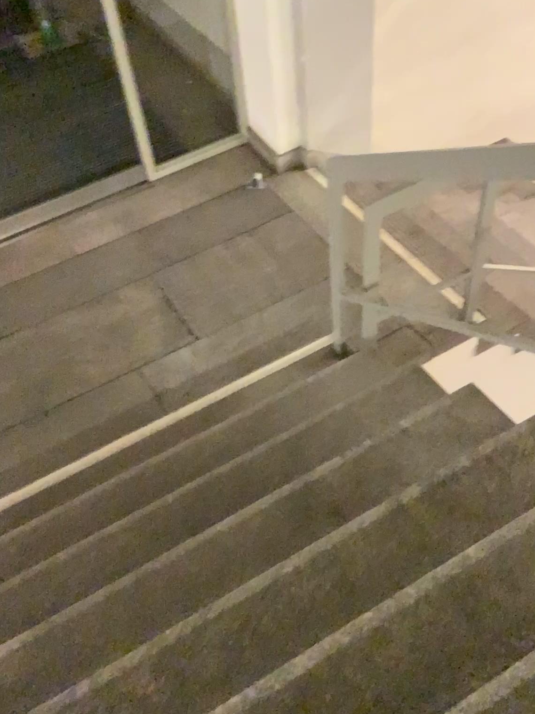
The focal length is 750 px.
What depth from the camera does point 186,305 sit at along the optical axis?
378 centimetres

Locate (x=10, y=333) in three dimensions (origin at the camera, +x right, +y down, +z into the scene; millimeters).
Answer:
(-1275, -113, 3754)

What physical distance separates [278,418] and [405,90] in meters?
2.54

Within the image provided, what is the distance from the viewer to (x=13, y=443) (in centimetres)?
328

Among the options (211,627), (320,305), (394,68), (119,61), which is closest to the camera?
(211,627)

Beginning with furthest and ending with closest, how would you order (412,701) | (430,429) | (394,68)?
(394,68)
(430,429)
(412,701)

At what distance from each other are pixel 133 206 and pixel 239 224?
647 millimetres

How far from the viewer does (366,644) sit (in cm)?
159

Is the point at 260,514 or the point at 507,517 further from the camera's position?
the point at 260,514

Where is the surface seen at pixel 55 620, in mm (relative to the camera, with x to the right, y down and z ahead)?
(-604, 751, 2130)

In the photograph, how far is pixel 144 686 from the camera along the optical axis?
177 cm

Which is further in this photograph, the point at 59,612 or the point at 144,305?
the point at 144,305

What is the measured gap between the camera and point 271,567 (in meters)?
2.05

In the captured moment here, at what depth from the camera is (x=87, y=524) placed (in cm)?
259

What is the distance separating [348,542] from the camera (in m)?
1.93

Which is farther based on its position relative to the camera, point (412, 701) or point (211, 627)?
point (211, 627)

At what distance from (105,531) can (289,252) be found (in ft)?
6.47

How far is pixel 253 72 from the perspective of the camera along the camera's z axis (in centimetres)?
414

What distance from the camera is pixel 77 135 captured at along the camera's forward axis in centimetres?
501

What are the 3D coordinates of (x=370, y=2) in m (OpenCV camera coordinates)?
(0.53, -1.81, 3.89)

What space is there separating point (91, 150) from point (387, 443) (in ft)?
10.7

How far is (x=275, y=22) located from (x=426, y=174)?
218 cm

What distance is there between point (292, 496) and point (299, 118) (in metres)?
2.56
